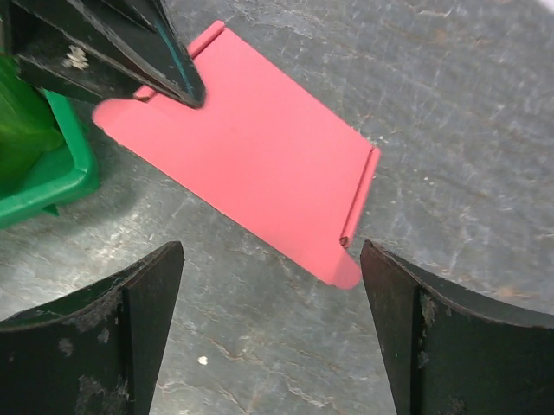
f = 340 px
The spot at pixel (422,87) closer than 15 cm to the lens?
no
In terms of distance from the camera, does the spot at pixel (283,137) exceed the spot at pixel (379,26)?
no
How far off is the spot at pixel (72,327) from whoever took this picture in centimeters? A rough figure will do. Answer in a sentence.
Looking through the camera, the spot at pixel (72,327) is about 7 cm away.
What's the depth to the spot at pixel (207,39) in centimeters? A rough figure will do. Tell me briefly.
The spot at pixel (207,39) sits 18 cm from the camera.
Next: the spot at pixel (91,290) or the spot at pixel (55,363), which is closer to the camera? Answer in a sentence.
Of the spot at pixel (91,290) and the spot at pixel (55,363), nearest the camera position is the spot at pixel (55,363).
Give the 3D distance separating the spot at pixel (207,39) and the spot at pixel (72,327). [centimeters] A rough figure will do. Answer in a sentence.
distance from the spot at pixel (207,39) to the spot at pixel (72,327) is roughly 16 cm
